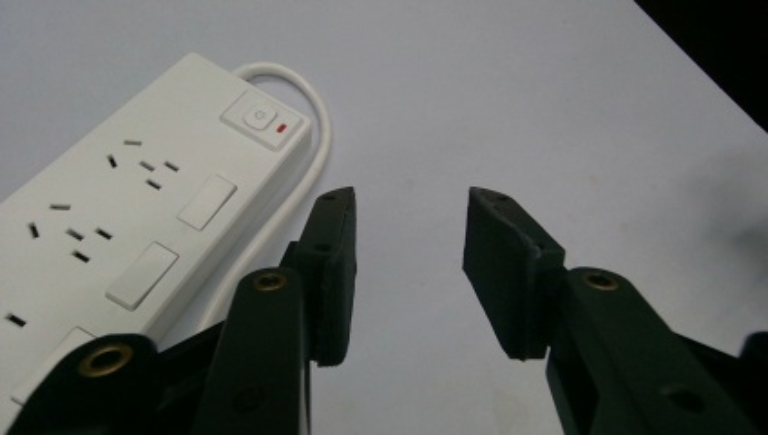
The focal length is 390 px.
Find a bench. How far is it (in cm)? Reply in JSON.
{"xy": [544, 109], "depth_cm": 32.3}
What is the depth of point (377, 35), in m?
0.31
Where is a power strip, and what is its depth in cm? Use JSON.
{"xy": [136, 209], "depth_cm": 18.4}
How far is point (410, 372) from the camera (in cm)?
20.6
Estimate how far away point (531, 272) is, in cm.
7.9
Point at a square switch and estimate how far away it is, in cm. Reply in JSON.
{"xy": [258, 116], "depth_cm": 22.0}
